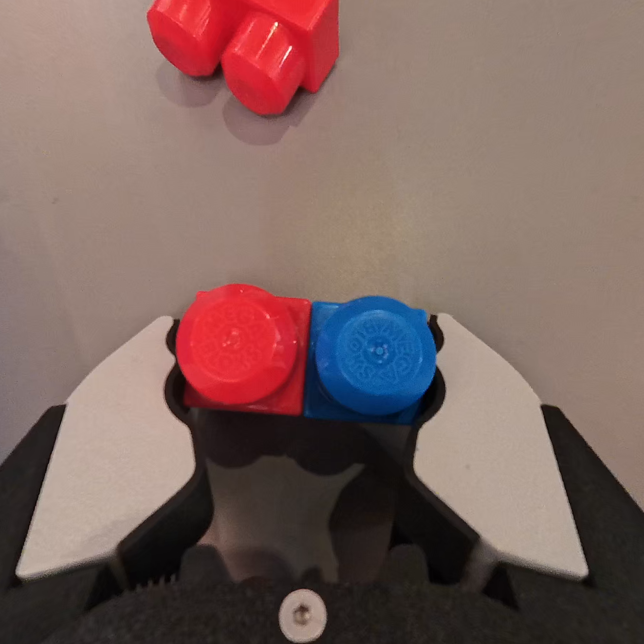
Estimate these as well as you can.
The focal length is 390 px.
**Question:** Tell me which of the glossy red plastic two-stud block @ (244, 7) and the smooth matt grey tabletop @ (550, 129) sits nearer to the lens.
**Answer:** The glossy red plastic two-stud block.

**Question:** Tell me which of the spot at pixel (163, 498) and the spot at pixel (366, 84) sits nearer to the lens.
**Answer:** The spot at pixel (163, 498).

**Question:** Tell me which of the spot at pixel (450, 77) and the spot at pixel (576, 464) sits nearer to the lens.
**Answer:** The spot at pixel (576, 464).

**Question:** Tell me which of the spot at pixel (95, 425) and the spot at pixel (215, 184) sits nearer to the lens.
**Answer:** The spot at pixel (95, 425).

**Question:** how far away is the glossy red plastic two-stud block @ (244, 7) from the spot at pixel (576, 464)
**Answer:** 16.5 cm.

